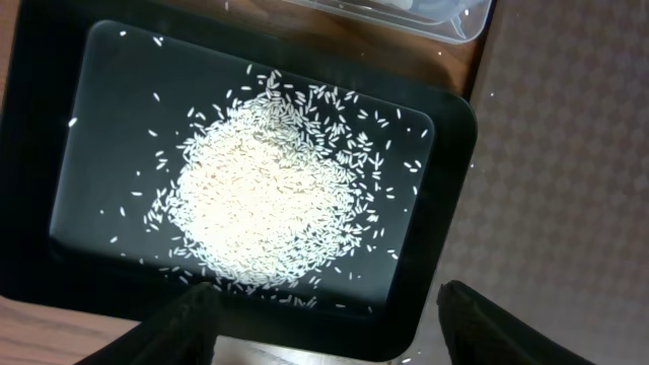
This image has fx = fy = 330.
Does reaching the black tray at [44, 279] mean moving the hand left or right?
left
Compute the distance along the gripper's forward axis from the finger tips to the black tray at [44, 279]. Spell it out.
eighty-nine millimetres
